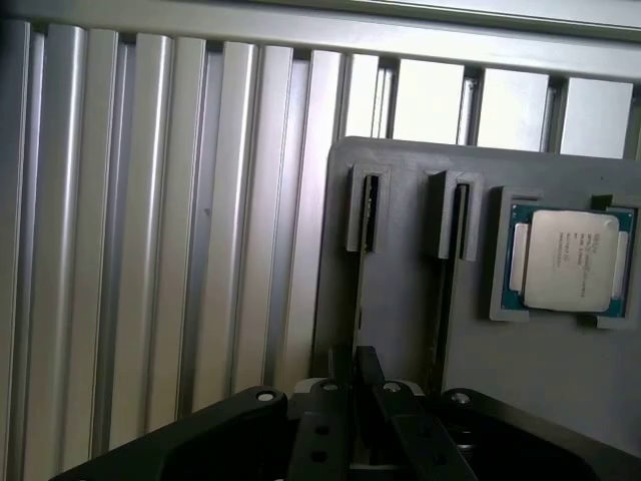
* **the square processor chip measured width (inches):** 2
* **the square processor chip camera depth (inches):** 6
